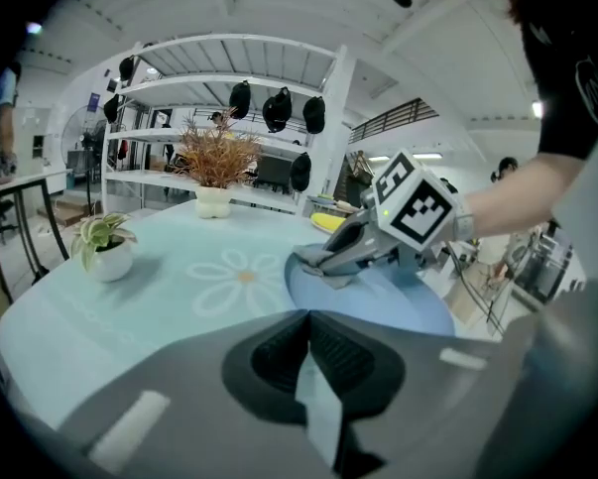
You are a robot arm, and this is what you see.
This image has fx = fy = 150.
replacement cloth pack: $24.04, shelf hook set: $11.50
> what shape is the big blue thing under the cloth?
round
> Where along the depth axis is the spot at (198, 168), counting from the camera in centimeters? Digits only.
29.6
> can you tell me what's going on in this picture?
a person's arm with a gripper device marked with black and white patterns is holding a grey cloth over a blue plate on a table with two potted plants, in a workshop-like room with white shelves behind.
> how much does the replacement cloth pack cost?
the replacement cloth pack costs $24.04.
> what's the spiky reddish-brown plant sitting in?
a small cream-coloured pot
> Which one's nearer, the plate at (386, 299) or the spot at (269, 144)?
plate at (386, 299)
